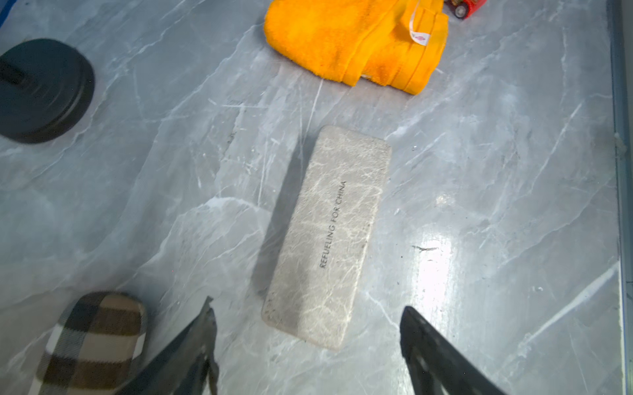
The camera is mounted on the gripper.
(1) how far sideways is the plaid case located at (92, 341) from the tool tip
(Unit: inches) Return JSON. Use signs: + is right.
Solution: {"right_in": -6.2}
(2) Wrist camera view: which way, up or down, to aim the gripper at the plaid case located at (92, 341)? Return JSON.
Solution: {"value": "down"}
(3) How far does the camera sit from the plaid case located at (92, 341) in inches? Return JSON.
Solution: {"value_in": 6.3}
